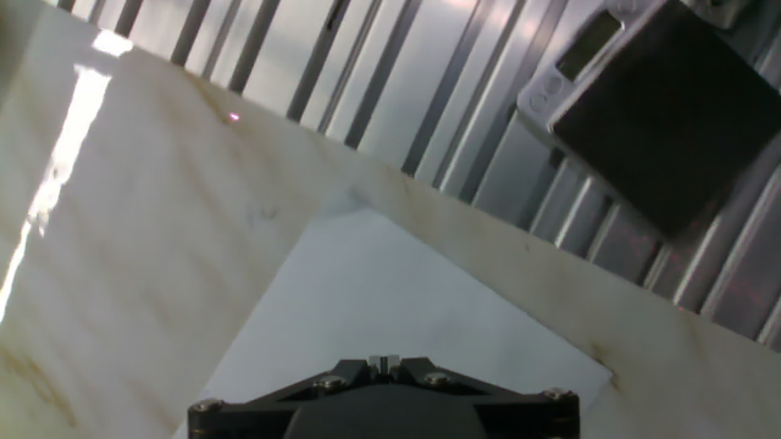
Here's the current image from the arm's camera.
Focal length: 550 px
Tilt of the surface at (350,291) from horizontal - 2°
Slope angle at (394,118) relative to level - 2°
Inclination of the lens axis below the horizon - 82°
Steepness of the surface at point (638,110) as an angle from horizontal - 0°
